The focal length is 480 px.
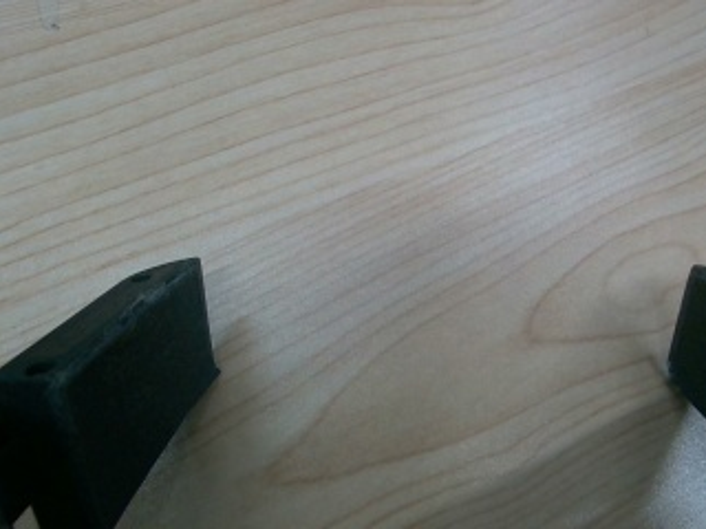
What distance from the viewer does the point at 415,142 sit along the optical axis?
11.9 cm

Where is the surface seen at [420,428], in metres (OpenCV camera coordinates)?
(0.013, 0.031, 0.090)

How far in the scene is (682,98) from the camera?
12.0cm

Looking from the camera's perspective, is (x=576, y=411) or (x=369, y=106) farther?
(x=369, y=106)

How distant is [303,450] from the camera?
9.0 cm

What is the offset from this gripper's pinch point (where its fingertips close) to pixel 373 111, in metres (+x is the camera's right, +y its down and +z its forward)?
(-0.014, -0.047, 0.011)

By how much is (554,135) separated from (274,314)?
0.267 feet

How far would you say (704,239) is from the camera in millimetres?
102

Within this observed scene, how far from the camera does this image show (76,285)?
10.8 cm

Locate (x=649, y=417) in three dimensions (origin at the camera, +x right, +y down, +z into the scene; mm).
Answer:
(57, 30, 87)

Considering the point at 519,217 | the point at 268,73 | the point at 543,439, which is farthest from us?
the point at 268,73

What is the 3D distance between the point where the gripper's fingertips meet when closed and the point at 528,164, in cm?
4.0

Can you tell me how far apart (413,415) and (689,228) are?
0.077 metres

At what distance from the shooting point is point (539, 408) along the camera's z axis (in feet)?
0.295

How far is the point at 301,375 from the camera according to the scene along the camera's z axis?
0.314 ft

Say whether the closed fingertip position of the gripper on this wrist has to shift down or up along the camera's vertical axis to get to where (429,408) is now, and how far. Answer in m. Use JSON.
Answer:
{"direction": "down", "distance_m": 0.020}

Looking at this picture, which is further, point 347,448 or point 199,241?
point 199,241

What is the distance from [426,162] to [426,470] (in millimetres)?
69

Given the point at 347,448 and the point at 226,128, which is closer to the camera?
the point at 347,448

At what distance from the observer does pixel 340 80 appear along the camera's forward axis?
0.422 feet

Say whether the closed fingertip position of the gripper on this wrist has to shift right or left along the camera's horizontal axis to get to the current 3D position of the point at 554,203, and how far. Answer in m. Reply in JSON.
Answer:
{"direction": "right", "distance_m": 0.028}

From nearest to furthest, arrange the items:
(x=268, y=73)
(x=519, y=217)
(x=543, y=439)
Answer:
(x=543, y=439) < (x=519, y=217) < (x=268, y=73)

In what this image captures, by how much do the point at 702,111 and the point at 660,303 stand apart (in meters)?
0.059

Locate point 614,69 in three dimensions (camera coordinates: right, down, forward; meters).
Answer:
(0.072, -0.054, 0.125)

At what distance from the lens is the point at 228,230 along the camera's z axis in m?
0.111

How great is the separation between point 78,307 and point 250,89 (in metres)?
0.068

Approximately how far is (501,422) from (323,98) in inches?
3.55
